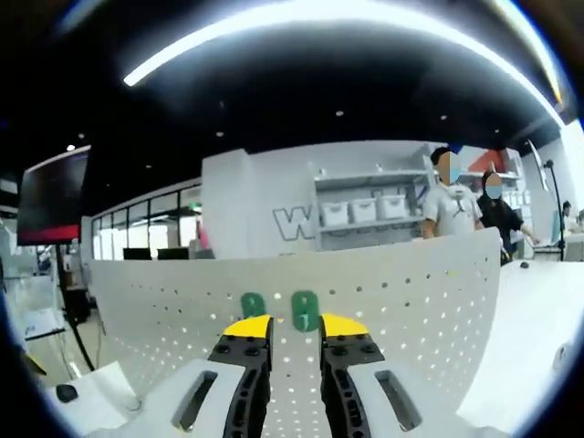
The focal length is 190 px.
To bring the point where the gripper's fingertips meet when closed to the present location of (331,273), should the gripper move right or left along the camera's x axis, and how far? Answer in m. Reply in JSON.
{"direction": "right", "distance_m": 0.022}

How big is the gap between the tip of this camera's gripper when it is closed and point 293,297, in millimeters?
50

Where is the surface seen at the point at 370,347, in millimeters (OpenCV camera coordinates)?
(31, 50, 64)

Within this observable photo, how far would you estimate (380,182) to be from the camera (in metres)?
2.373

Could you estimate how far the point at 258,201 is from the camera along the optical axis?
2.836 meters

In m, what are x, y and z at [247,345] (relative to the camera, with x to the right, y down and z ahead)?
(-0.020, 0.051, 0.069)

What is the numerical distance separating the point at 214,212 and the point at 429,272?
9.431 ft

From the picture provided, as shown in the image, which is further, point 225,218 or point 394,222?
point 225,218

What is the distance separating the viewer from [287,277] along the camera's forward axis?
17.7 cm

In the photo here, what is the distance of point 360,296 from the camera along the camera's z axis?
0.552 ft

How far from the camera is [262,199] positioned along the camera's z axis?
2.833 meters

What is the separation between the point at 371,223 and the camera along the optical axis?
6.590ft

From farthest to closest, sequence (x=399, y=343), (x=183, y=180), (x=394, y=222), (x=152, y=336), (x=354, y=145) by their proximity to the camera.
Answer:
(x=183, y=180) > (x=354, y=145) > (x=394, y=222) > (x=152, y=336) > (x=399, y=343)

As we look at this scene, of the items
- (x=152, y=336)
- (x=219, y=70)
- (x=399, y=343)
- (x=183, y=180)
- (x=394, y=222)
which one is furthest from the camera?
(x=183, y=180)

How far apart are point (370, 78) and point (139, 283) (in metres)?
2.412

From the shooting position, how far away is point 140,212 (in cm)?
367.8

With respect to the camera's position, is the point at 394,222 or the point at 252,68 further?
the point at 394,222

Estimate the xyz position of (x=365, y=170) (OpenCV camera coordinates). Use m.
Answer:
(1.018, -0.811, 2.615)

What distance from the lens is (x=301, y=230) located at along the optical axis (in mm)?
2720

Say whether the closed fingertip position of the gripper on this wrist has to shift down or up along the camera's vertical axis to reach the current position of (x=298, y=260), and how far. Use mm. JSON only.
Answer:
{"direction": "up", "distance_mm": 23}

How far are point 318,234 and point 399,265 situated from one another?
1.866 metres

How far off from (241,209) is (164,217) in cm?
235.0

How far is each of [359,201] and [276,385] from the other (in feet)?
6.683

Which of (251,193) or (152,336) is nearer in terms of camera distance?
(152,336)

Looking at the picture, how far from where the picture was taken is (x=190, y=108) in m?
1.749

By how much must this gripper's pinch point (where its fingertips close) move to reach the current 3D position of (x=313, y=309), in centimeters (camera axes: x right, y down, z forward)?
(0.6, 2.5, 4.4)

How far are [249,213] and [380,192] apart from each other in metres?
1.906
